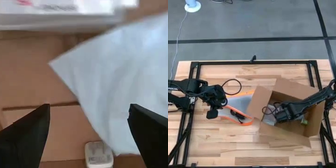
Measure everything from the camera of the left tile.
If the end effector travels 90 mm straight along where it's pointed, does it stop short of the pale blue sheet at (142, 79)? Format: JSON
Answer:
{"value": false}
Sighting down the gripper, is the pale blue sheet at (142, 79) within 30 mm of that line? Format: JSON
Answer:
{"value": false}
